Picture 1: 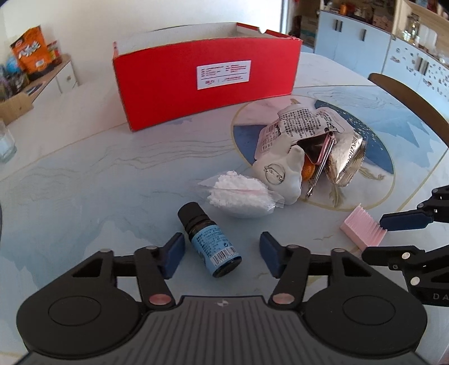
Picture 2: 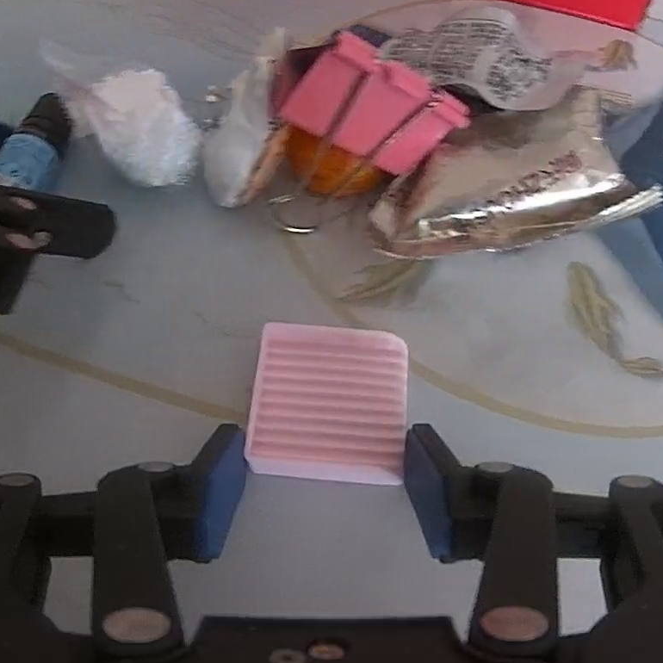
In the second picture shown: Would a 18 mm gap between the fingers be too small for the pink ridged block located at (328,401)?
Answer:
yep
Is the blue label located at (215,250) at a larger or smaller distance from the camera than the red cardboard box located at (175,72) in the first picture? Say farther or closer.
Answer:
closer
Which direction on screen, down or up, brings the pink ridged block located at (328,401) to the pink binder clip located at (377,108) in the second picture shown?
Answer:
up
